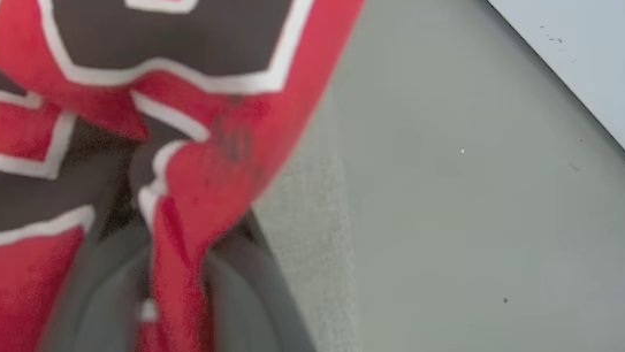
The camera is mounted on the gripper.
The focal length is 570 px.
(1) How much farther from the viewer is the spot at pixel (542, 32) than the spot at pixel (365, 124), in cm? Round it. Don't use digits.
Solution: twelve centimetres
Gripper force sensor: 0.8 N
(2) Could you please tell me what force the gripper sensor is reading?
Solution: It reads 0.8 N.
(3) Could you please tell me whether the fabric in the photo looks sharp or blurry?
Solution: The fabric looks rather soft and blurry.
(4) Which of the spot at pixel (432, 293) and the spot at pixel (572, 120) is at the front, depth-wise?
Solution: the spot at pixel (432, 293)
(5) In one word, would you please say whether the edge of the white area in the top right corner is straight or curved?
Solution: Straight
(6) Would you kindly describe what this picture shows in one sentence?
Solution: A red, black and white piece of fabric is seen up close at the gripper's dark fingers, above a plain grey surface with a white area in the top right corner.
